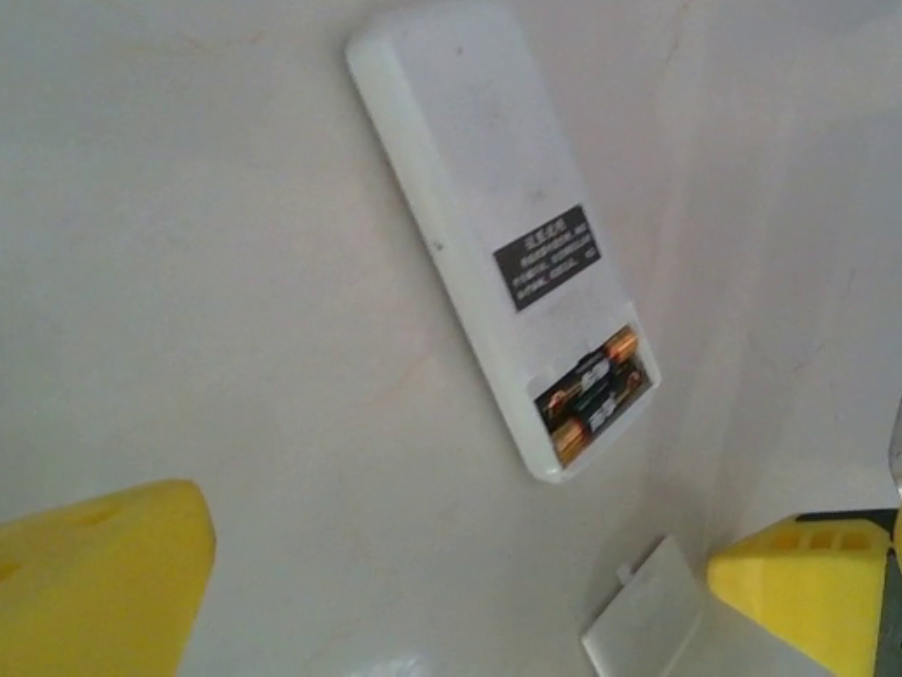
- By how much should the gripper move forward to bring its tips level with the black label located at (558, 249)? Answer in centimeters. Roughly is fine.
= 10
